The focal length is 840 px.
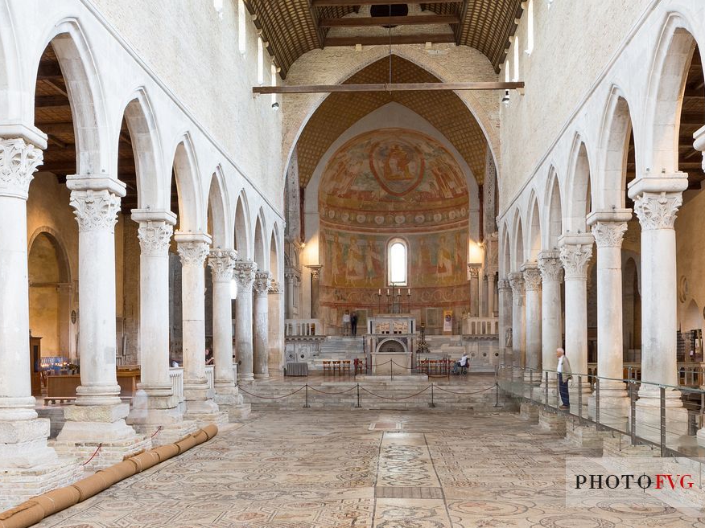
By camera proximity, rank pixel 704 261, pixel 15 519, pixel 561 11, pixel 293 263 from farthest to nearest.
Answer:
pixel 293 263, pixel 704 261, pixel 561 11, pixel 15 519

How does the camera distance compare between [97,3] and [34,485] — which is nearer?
[34,485]

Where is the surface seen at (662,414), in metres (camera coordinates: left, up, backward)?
(-3.83, -1.86, -10.26)

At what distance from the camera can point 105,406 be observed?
13.3 metres

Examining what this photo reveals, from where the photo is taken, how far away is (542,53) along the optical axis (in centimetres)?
2283

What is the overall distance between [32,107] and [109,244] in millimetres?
3399

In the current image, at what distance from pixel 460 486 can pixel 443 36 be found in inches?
919

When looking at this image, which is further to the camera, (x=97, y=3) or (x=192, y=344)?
(x=192, y=344)

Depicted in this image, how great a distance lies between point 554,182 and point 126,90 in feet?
38.6

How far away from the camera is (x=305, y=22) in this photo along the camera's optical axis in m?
29.3

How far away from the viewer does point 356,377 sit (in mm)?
28386

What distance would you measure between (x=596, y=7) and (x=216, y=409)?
1247cm

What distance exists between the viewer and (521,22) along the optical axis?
26.5 meters

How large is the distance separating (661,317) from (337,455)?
5.90 m

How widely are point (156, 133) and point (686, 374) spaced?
15565 mm

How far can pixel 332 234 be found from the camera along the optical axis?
44891 millimetres

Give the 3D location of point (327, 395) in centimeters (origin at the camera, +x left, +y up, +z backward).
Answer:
(78, -406, -2580)

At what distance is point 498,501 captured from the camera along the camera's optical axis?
10.1 m

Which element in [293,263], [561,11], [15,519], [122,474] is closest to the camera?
[15,519]

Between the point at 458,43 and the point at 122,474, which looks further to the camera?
the point at 458,43

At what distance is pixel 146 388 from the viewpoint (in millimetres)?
16620

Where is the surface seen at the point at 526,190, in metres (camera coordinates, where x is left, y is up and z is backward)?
(-5.54, 2.33, -26.51)

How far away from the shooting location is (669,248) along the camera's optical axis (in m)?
13.0
